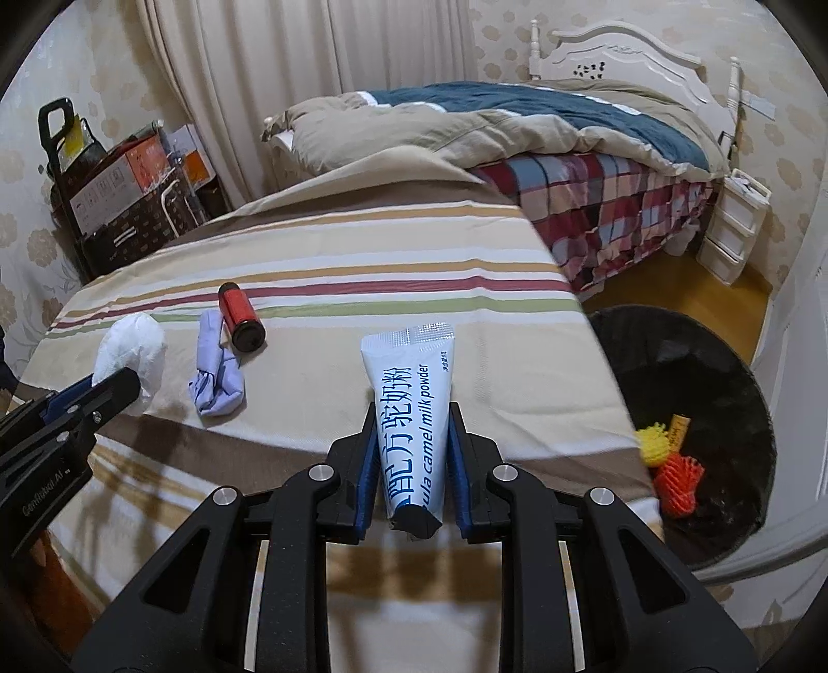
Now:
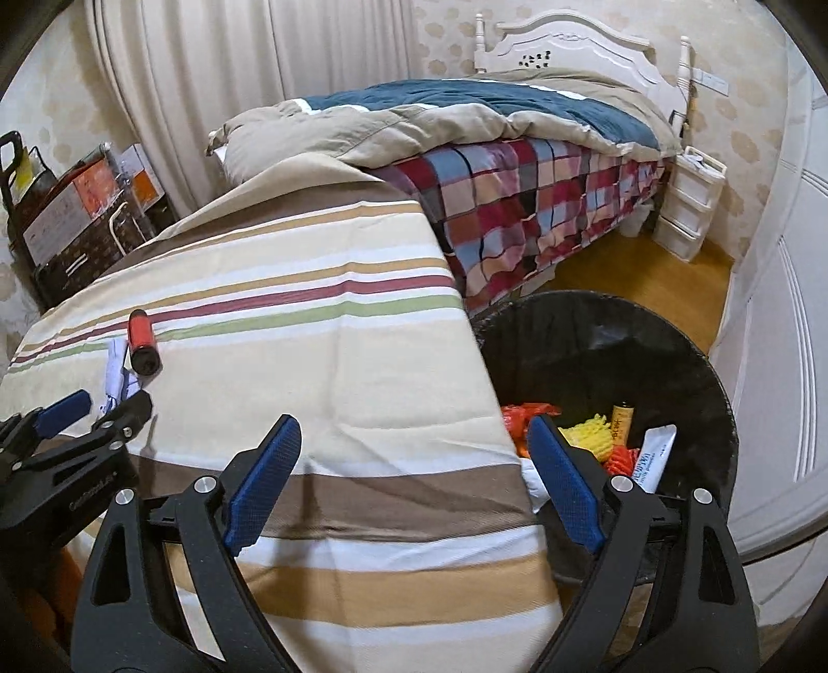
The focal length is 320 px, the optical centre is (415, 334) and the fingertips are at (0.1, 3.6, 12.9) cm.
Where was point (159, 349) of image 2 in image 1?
[264, 326]
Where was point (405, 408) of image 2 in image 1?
[552, 398]
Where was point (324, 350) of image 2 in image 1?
[467, 340]
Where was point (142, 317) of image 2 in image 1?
[237, 291]
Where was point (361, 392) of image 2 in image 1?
[512, 381]
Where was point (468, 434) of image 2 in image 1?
[604, 422]
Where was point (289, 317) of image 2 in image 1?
[420, 305]
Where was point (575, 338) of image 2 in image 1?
[645, 350]
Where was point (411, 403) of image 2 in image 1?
[556, 393]
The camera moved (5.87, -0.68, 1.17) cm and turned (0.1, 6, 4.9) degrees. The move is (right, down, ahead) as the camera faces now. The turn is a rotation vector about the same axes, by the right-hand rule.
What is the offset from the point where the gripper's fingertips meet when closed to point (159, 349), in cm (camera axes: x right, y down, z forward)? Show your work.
Match in image 1: (264, 326)
Lens distortion: too large to triangulate
Depth ≈ 17.8 cm
Right of the camera ≈ -18.7 cm
Down from the camera ≈ 1.1 cm
From the fingertips = (right, down, depth) − fingertips = (-18.7, 1.1, 17.8) − (0.1, 3.6, 12.9) = (-18.8, -2.5, 4.9) cm
Between the fingers? no
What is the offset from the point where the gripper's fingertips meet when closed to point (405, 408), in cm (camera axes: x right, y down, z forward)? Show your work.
Match in image 1: (552, 398)
Lens distortion: too large to triangulate
Depth ≈ 13.9 cm
Right of the camera = (x − centre x) × depth / focal length = (405 − 415) × 13.9 / 320 = -0.4 cm
Down from the camera = (y − centre y) × depth / focal length = (408 − 334) × 13.9 / 320 = 3.2 cm
From the fingertips = (right, down, depth) − fingertips = (-0.4, 3.2, 13.9) − (0.1, 3.6, 12.9) = (-0.5, -0.4, 1.0) cm
Between the fingers? maybe
